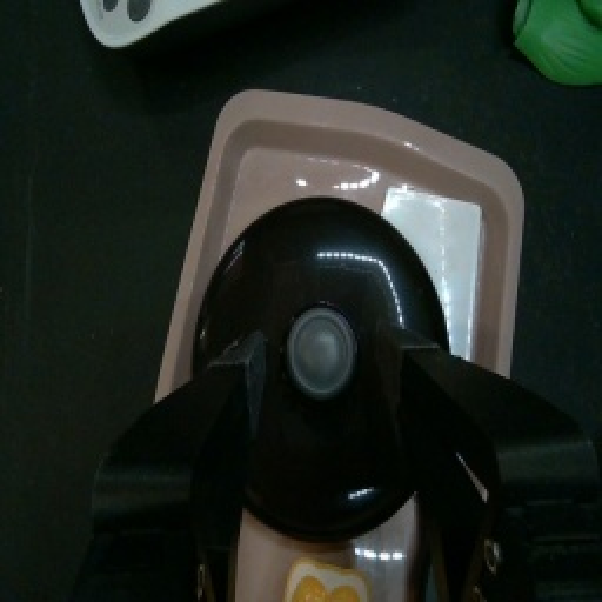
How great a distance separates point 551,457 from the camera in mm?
71

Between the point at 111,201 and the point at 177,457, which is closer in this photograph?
the point at 177,457

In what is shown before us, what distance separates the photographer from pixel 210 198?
0.608 feet

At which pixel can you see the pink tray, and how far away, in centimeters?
(457, 168), 18.6 centimeters

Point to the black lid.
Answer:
(325, 356)

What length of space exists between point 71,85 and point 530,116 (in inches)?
10.46

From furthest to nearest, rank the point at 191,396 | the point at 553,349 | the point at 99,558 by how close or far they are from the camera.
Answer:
the point at 553,349 → the point at 191,396 → the point at 99,558

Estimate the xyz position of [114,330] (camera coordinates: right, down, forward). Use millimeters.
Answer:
(-100, 11, 197)

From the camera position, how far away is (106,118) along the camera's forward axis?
0.704 ft

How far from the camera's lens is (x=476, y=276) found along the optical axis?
0.620 ft

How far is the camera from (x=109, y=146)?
8.35 inches

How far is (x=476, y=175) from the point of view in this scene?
0.609 ft

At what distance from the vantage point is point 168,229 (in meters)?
0.203

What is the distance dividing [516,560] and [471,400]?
0.027 meters

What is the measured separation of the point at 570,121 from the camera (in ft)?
0.663

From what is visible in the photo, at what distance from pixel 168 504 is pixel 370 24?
217 millimetres

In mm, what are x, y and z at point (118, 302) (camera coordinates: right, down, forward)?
(-98, 0, 199)

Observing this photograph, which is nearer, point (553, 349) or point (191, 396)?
point (191, 396)

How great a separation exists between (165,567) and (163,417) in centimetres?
2.7
